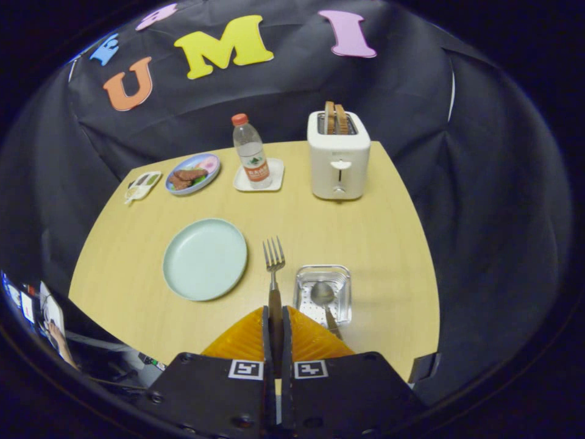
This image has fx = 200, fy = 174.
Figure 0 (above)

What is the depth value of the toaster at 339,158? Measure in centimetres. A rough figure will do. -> The depth of the toaster at 339,158 is 35 cm.
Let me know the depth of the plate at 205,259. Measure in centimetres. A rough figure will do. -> The picture puts the plate at 205,259 at a depth of 39 cm.
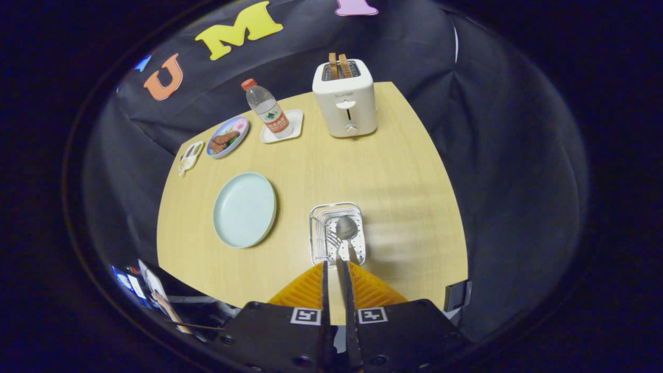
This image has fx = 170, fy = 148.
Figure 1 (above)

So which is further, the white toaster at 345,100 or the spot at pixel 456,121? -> Of the white toaster at 345,100 and the spot at pixel 456,121, the one sitting further away is the spot at pixel 456,121.
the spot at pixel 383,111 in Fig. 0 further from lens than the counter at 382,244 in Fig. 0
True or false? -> true
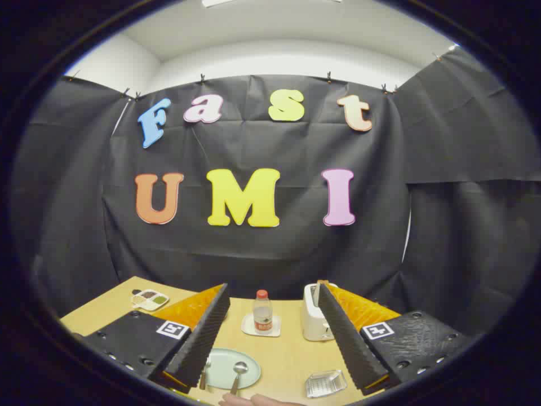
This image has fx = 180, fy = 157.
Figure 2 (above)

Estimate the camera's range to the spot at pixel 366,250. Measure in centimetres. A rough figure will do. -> The distance from the camera to the spot at pixel 366,250 comes out to 80 cm.
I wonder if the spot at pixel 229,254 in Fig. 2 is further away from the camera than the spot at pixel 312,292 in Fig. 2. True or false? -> true
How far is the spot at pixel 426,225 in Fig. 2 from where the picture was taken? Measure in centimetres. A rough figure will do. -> From where the picture was taken, the spot at pixel 426,225 in Fig. 2 is about 63 cm away.
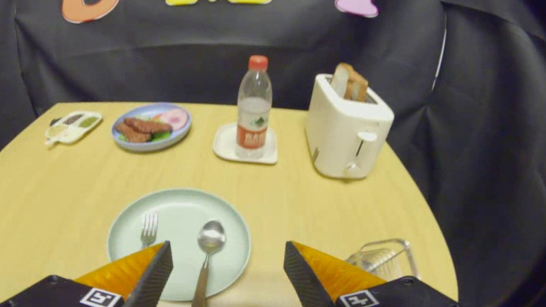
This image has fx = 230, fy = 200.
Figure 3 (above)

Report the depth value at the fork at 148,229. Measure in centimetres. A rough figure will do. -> The depth of the fork at 148,229 is 29 cm.
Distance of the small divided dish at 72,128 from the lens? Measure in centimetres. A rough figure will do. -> As far as I can tell, the small divided dish at 72,128 is 45 cm from the camera.
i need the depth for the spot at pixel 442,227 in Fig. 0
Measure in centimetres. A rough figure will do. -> The spot at pixel 442,227 in Fig. 0 has a depth from the camera of 73 cm.
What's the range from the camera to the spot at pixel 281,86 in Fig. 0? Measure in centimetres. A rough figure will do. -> The z-distance from the camera to the spot at pixel 281,86 in Fig. 0 is 56 cm.
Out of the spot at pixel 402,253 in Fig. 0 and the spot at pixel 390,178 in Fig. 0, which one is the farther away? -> Comparing how far the spot at pixel 402,253 in Fig. 0 and the spot at pixel 390,178 in Fig. 0 are from the camera, the farther is the spot at pixel 390,178 in Fig. 0.
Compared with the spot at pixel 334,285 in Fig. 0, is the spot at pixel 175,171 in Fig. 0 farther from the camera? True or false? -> true
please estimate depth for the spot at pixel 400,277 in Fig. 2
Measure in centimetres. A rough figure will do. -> The spot at pixel 400,277 in Fig. 2 sits 73 cm from the camera.
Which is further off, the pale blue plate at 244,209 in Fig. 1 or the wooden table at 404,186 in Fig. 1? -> Between the pale blue plate at 244,209 in Fig. 1 and the wooden table at 404,186 in Fig. 1, the more distant from the lens is the pale blue plate.
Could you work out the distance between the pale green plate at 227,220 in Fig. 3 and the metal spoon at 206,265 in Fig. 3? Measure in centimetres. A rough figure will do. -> The Euclidean distance from the pale green plate at 227,220 in Fig. 3 to the metal spoon at 206,265 in Fig. 3 measures 9 cm.
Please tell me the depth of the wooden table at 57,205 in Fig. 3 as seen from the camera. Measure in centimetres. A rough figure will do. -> The camera is separated from the wooden table at 57,205 in Fig. 3 by 27 cm.
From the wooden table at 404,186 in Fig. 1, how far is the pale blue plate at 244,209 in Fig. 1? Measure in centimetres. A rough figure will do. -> The distance of the wooden table at 404,186 in Fig. 1 from the pale blue plate at 244,209 in Fig. 1 is about 39 cm.
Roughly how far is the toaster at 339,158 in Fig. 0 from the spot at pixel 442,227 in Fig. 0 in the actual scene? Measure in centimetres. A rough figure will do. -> Measured point to point, the toaster at 339,158 in Fig. 0 and the spot at pixel 442,227 in Fig. 0 are 75 cm apart.
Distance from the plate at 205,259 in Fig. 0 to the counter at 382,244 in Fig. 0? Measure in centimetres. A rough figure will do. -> Measured in 3D, the distance from the counter at 382,244 in Fig. 0 to the plate at 205,259 in Fig. 0 is 38 cm.
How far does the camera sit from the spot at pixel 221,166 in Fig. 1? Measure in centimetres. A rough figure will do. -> The distance from the camera to the spot at pixel 221,166 in Fig. 1 is 49 cm.
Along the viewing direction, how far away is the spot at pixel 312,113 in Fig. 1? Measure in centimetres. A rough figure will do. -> The spot at pixel 312,113 in Fig. 1 is at a depth of 50 cm.
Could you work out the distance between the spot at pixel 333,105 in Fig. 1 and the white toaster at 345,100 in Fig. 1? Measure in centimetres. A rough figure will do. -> The straight-line distance between the spot at pixel 333,105 in Fig. 1 and the white toaster at 345,100 in Fig. 1 is 3 cm.
